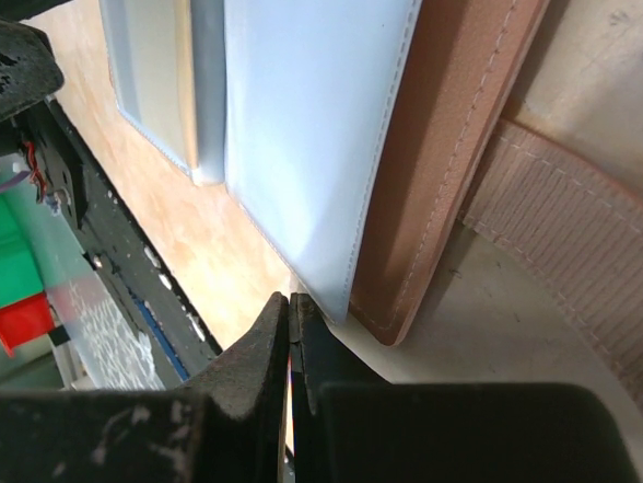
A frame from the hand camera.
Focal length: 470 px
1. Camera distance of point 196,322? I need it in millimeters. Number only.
243
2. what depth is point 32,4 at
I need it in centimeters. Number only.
13.4
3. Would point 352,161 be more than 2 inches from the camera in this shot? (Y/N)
Y
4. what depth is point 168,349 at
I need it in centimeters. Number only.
29.1
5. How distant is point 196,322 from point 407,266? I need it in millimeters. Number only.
165
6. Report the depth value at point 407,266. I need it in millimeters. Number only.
105
